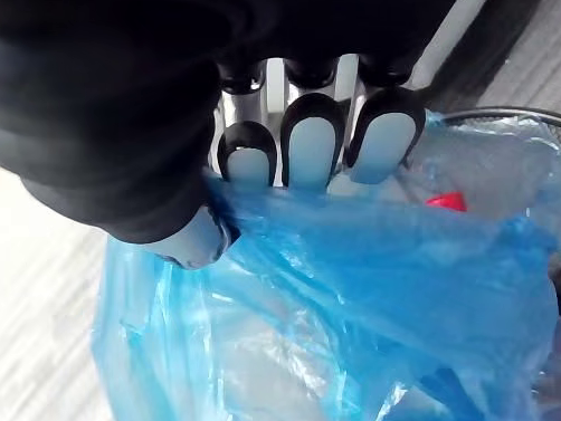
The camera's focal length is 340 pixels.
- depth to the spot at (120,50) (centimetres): 4.5
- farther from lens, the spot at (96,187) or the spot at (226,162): spot at (226,162)
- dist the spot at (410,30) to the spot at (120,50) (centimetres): 6.6
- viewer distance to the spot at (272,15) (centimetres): 6.5
